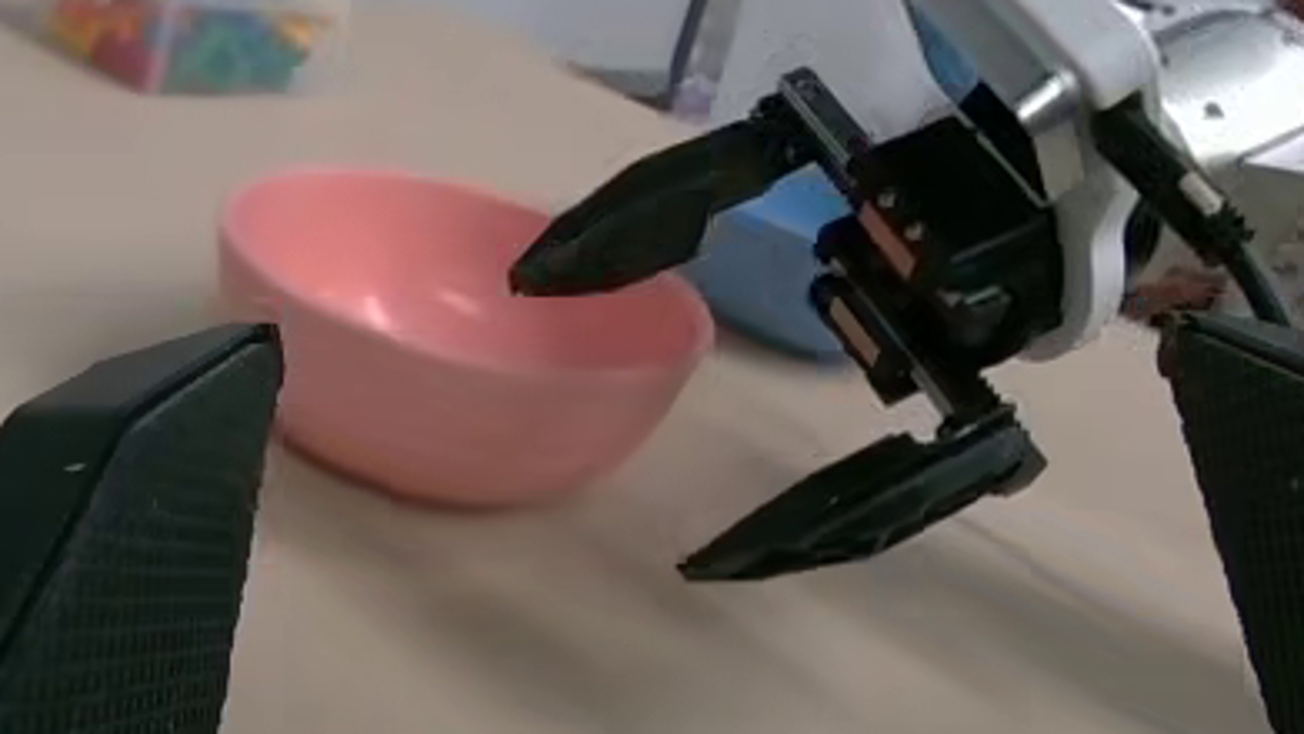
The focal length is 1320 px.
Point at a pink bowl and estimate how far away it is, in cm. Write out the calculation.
Pixel: (451, 392)
Edge pixels: (222, 255), (655, 428)
Span in pixels = √((655 - 222)² + (428 - 255)²) = 466 px
Physical span ≈ 11.1 cm
Distance = focal length × physical span / span in pixels = 1320 × 11.1 / 466 = 31.4 cm
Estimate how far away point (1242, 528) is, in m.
0.093
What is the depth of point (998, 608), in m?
0.364
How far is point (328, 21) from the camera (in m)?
0.671
